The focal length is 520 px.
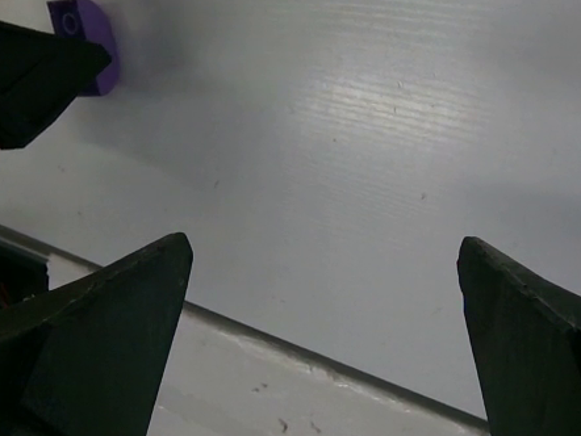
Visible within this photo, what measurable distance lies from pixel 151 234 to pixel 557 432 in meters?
0.369

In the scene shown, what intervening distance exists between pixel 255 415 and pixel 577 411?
0.388m

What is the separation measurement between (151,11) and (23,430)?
301 millimetres

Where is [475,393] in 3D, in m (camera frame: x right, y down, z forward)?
(0.113, 0.107, 0.313)

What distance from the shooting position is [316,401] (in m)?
0.385

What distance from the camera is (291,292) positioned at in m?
0.361

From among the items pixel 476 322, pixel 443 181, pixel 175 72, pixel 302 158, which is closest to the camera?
pixel 476 322

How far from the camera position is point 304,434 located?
406mm

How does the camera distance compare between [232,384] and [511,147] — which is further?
[232,384]

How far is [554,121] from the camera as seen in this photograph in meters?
0.228

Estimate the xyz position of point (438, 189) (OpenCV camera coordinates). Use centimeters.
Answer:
(8.0, -1.5, 27.3)

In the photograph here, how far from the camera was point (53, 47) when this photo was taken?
0.293 meters

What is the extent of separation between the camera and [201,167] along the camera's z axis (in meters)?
0.359

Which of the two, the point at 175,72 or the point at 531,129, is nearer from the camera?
the point at 531,129

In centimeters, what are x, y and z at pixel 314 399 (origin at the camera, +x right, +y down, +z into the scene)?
(1.8, 13.2, 38.5)

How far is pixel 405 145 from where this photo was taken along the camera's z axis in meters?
0.273

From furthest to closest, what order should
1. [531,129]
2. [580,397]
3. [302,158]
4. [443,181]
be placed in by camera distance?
[302,158] → [443,181] → [531,129] → [580,397]

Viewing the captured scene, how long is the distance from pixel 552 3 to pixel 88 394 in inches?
8.88

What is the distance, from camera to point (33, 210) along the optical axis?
0.491 m

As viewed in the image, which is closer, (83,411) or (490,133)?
(83,411)

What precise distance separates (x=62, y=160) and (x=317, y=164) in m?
0.241

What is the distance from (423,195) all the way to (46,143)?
0.322 meters

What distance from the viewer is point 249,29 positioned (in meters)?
0.296
